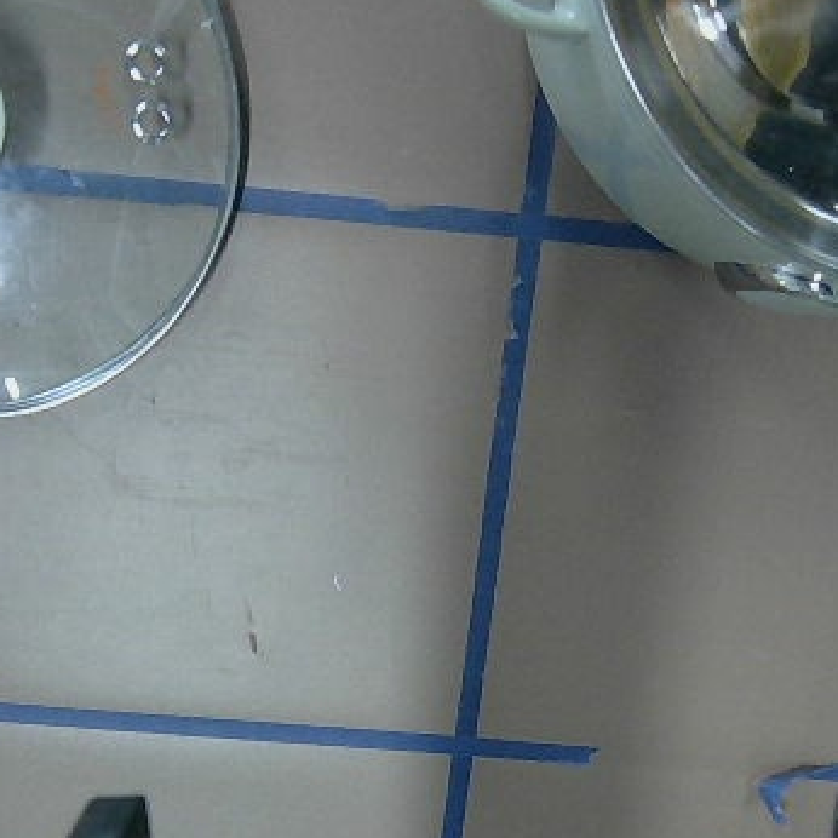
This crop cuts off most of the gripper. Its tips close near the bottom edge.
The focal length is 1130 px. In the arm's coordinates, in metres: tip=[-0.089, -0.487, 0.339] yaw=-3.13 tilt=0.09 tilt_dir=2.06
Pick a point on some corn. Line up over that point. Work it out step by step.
Corn: at (778, 30)
Where the gripper would land: (418, 416)
Offset right in the image ≈ 0.132 m
Offset up in the image ≈ 0.144 m
Image right, in the arm's axes = (cos(yaw), sin(yaw)) = (cos(-3.13), sin(-3.13)) = (-1.000, -0.012)
Image up, in the arm's axes = (-sin(yaw), cos(yaw)) = (0.012, -1.000)
Move = offset right · image right + offset up · image up = 0.132 · (-1.000, -0.012) + 0.144 · (0.012, -1.000) = (-0.130, -0.146) m
Goal = tip + move = (-0.089, -0.487) + (-0.130, -0.146) = (-0.219, -0.633) m
Distance to move = √((-0.130)² + (-0.146)²) = 0.195 m
Lined up to begin with (within 0.02 m)? 0.195 ≥ 0.02, so no
